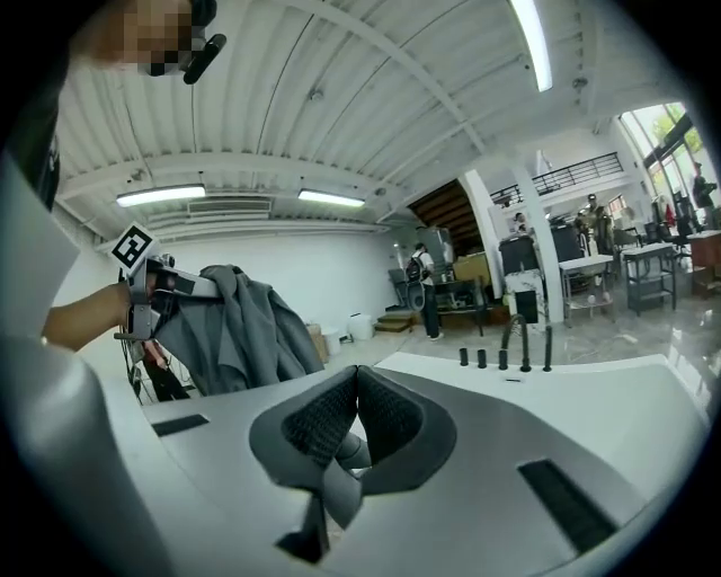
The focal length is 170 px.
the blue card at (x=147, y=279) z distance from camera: not in this picture
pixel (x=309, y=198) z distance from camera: 2.35 m
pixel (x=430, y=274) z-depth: 2.64 m
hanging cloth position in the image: (x=242, y=328)
